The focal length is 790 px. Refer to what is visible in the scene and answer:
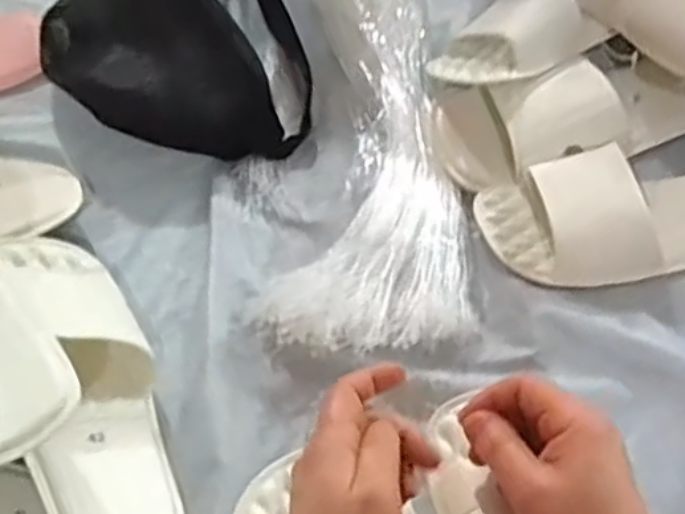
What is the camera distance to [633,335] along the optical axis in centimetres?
52.2

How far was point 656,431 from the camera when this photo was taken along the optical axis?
1.613ft

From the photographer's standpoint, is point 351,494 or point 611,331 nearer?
point 351,494

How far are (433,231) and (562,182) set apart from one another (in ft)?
0.321

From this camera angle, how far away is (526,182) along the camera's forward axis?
1.910ft

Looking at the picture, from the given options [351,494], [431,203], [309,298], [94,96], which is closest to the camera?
[351,494]

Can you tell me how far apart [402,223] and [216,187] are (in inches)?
5.97

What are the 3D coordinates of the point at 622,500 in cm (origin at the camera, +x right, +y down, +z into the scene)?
(13.2, 11.5, 36.2)

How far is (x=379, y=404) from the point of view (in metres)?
0.505

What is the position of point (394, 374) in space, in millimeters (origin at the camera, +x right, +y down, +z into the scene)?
(29, 64, 427)

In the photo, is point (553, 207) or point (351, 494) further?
point (553, 207)

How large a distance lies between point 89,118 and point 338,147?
21.1cm

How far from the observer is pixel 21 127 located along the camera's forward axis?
677 millimetres

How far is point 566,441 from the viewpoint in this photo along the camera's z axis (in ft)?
1.238

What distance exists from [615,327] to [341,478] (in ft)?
0.829

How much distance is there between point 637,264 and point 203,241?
31.5 centimetres

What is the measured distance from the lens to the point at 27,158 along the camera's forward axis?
2.143 ft

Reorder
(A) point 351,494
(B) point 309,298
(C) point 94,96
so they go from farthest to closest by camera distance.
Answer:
(C) point 94,96, (B) point 309,298, (A) point 351,494

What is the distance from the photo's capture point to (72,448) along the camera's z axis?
460 millimetres

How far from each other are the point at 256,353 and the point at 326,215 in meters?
0.128

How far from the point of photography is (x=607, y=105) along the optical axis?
0.582 meters

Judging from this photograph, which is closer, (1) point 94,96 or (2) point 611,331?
(2) point 611,331

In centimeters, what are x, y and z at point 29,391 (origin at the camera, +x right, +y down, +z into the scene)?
(-16.1, 7.0, 41.5)
